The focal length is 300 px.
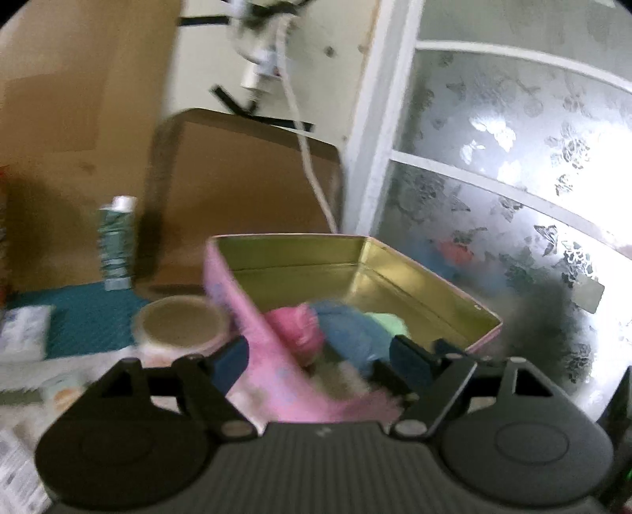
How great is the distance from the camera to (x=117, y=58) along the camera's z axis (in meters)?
0.249

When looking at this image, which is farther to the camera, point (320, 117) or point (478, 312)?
point (320, 117)

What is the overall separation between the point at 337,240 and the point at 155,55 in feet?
1.401

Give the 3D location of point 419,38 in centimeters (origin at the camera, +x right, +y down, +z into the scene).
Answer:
(21.2, -50.7, 46.7)

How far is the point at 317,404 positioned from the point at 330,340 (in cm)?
12.4

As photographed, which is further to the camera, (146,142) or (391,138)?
(391,138)

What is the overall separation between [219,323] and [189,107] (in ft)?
1.134

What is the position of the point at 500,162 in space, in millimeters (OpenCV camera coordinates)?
(306, -185, 413)

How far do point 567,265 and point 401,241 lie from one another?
34.5 centimetres

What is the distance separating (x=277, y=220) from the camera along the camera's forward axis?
0.512 m

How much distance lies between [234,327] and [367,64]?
59.8cm

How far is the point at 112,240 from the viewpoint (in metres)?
0.318

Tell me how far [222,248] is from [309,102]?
341 millimetres

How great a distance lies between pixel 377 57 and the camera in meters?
0.507

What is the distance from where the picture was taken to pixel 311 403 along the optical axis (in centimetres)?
17.2

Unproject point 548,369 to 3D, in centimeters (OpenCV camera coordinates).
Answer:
(39.3, 17.3, 37.7)

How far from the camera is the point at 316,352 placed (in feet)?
0.884

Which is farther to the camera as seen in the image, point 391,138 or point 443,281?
point 391,138

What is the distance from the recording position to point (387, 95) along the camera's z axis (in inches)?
21.80

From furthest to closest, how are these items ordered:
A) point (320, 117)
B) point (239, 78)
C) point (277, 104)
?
point (320, 117)
point (277, 104)
point (239, 78)

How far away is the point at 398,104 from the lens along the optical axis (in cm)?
54.4

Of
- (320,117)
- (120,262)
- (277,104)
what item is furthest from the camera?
(320,117)

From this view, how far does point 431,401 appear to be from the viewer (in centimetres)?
6.8
